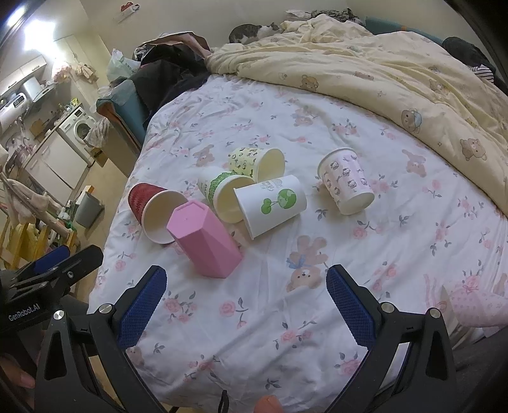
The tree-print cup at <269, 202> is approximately 2.2 inches in width.
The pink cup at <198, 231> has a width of 2.1 inches.
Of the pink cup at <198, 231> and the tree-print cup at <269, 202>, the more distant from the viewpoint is the tree-print cup.
